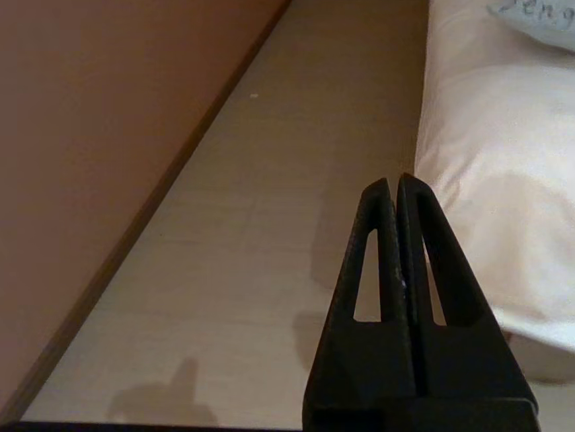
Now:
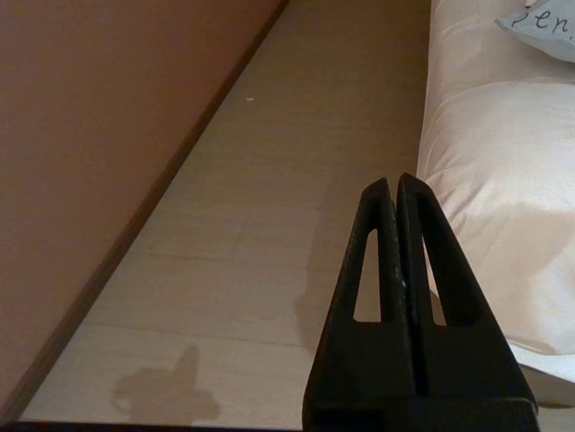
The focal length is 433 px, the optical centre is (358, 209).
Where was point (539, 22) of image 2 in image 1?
[527, 9]
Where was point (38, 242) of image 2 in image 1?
[54, 227]
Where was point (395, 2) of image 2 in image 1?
[395, 2]
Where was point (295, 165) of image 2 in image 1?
[298, 158]
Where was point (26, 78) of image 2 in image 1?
[44, 70]
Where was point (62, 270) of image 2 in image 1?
[76, 255]
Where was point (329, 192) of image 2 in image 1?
[331, 183]
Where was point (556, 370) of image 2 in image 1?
[545, 336]
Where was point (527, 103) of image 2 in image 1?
[515, 84]
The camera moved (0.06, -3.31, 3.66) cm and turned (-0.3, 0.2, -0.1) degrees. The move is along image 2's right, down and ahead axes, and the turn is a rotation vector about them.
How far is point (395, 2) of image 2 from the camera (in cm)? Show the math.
Match in image 1: (395, 2)
Lens distortion: small
Without the rotation = (395, 2) rotated by (0.3, -0.2, 0.1) degrees = (394, -1)
Parallax in y = -1 - 2 = -3 px, too small to triangulate
Depth by eye: about 202.0 cm
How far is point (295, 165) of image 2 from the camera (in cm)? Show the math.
Match in image 1: (298, 158)
Lens distortion: small
Without the rotation = (298, 158) rotated by (0.3, -0.2, 0.1) degrees = (297, 156)
Parallax in y = 156 - 165 = -9 px, too small to triangulate
Depth by eye: about 124.8 cm
